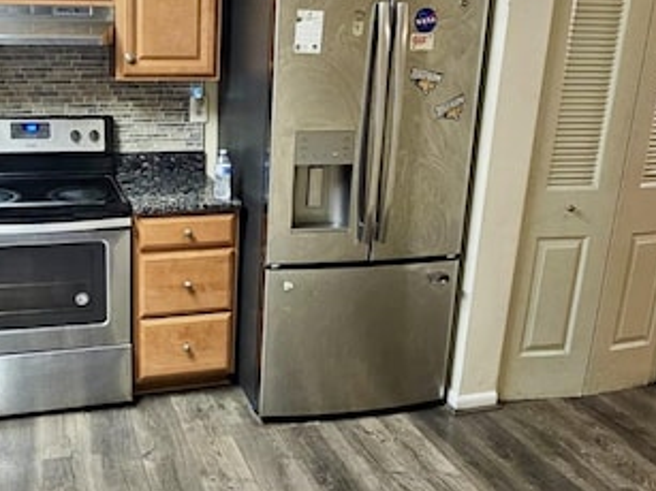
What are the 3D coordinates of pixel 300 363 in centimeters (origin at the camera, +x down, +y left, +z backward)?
(48, 13, -273)

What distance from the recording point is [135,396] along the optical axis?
2.78 meters

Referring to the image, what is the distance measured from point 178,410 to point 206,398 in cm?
16

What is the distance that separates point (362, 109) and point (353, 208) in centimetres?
38

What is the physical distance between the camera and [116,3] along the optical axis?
2.44m

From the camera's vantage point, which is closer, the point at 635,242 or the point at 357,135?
the point at 357,135

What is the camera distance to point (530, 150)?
279 centimetres

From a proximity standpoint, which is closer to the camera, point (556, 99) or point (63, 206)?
point (63, 206)

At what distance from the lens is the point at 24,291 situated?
2383mm

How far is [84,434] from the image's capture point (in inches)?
98.6

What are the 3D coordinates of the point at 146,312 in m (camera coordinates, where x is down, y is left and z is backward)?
(0.28, 0.76, -2.65)

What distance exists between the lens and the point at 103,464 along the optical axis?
235 centimetres

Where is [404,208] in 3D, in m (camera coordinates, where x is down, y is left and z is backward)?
(-0.15, -0.28, -2.69)

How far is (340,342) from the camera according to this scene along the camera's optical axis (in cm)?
277

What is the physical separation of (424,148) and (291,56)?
2.12 feet

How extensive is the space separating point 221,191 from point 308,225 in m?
0.43

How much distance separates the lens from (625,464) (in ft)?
9.19

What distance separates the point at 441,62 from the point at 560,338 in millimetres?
1370

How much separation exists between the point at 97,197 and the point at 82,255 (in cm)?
27

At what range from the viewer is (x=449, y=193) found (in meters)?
2.76
